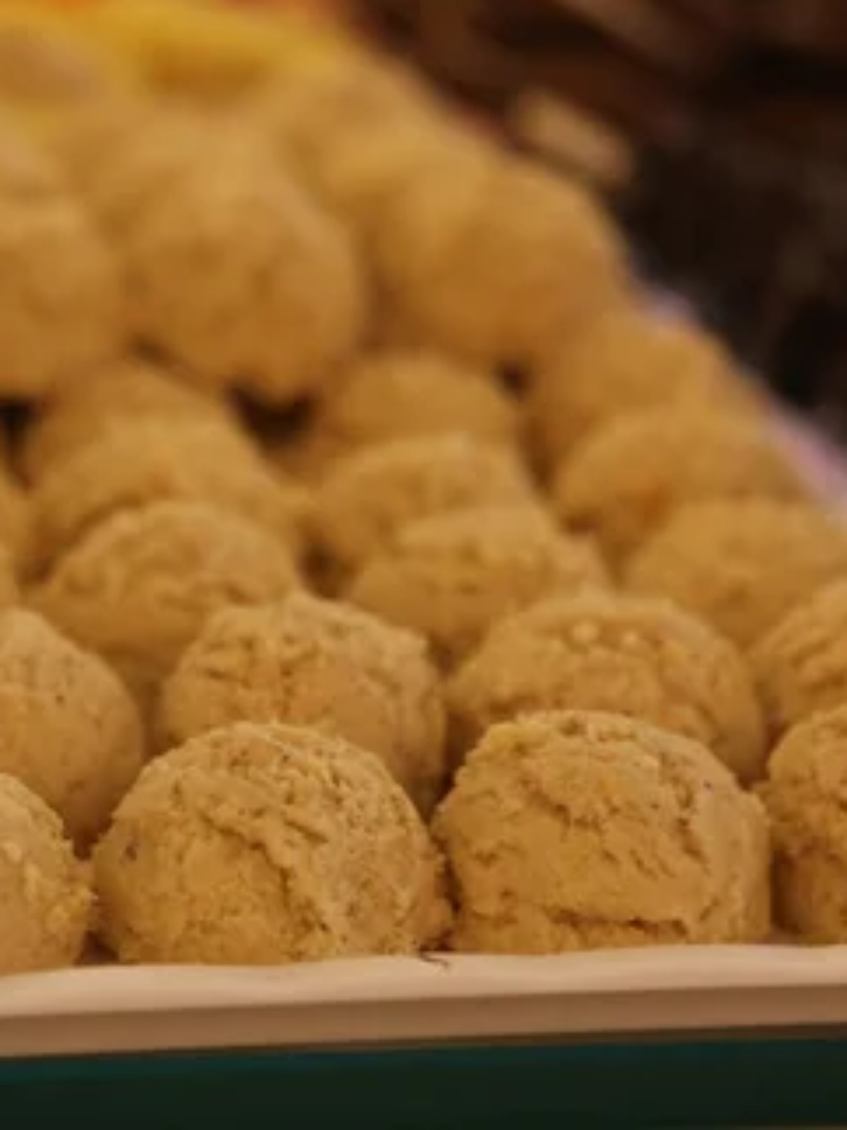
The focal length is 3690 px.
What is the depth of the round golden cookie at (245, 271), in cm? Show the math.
Edges: (129, 285), (368, 285)
Physical size ≈ 3.5 cm
Size in the image = 368 - 129 = 239 px
Depth = focal length × physical size / size in the image = 3690 × 3.5 / 239 = 54.0 cm
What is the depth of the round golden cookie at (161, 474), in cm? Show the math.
Edges: (31, 506), (287, 485)
Physical size ≈ 3.4 cm
Size in the image = √((287 - 31)² + (506 - 485)²) = 257 px
Depth = focal length × physical size / size in the image = 3690 × 3.4 / 257 = 48.8 cm
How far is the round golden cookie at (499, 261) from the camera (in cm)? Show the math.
Edges: (368, 261), (627, 261)
Physical size ≈ 3.9 cm
Size in the image = 627 - 368 = 259 px
Depth = focal length × physical size / size in the image = 3690 × 3.9 / 259 = 55.6 cm
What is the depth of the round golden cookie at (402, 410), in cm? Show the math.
Edges: (295, 443), (519, 415)
Physical size ≈ 3.3 cm
Size in the image = √((519 - 295)² + (443 - 415)²) = 226 px
Depth = focal length × physical size / size in the image = 3690 × 3.3 / 226 = 53.9 cm
